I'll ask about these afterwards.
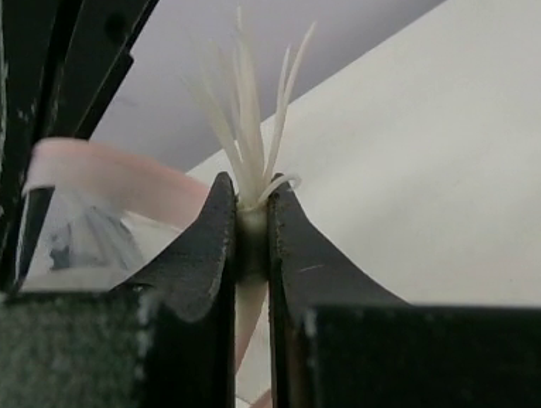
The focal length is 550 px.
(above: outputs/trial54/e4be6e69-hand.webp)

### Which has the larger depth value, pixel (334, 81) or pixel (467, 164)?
pixel (334, 81)

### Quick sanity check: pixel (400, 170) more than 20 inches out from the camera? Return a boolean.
true

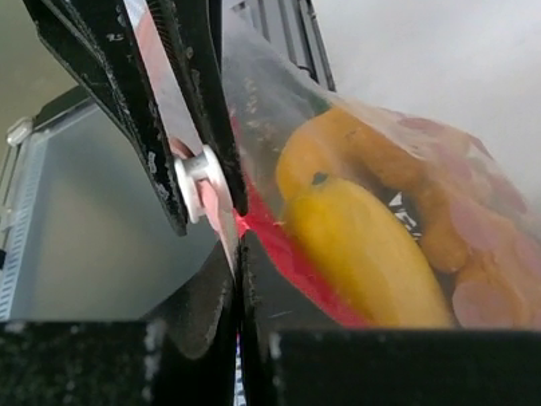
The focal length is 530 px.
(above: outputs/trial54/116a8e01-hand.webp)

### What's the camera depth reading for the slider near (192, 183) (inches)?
6 inches

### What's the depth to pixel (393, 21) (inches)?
22 inches

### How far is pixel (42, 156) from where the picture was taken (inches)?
30 inches

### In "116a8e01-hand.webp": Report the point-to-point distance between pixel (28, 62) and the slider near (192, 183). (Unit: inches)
50 inches

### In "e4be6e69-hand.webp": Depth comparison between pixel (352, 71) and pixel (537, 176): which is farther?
pixel (352, 71)

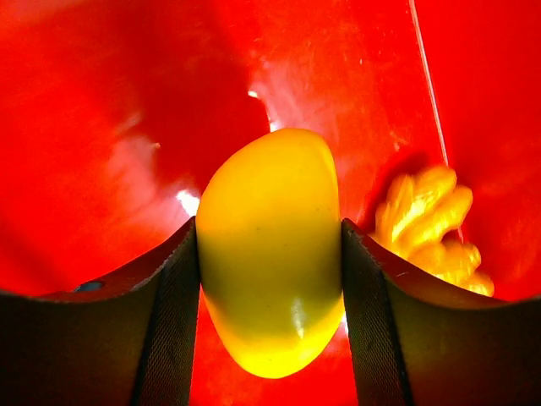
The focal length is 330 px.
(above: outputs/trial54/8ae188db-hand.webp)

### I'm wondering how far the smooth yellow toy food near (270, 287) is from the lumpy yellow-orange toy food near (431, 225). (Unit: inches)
6 inches

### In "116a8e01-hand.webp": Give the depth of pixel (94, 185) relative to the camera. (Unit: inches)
27 inches

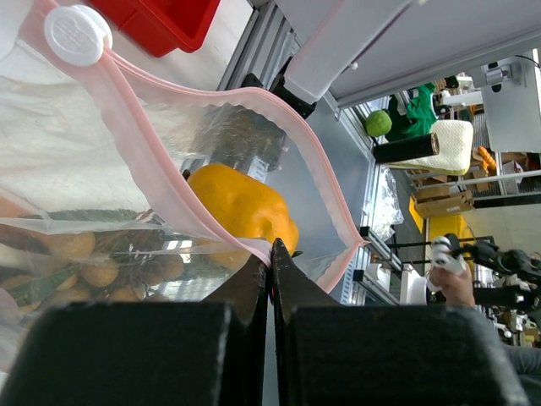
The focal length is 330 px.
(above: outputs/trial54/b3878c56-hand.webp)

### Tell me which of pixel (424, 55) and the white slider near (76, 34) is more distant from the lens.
pixel (424, 55)

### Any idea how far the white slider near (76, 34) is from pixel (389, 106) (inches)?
55 inches

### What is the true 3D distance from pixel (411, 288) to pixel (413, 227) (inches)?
125 inches

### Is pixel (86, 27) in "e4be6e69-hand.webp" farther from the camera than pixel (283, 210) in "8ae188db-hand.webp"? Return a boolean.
true

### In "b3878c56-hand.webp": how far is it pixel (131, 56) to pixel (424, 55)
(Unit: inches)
24 inches

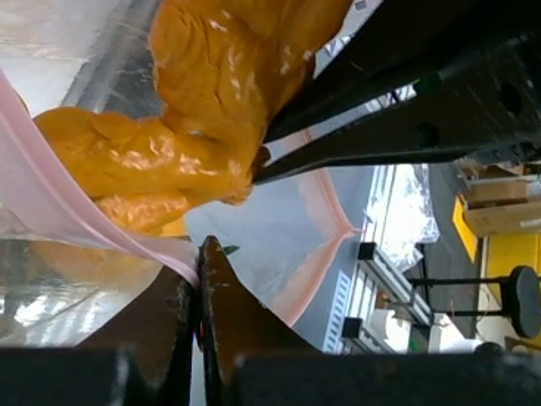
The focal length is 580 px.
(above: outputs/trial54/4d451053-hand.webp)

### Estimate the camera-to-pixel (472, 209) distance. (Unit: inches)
168 inches

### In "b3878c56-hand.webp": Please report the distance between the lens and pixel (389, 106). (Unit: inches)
53 inches

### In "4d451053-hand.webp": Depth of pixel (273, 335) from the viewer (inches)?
3 inches

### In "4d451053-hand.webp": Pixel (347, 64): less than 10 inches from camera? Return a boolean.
true

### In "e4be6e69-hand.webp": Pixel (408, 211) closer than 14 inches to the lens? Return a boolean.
false

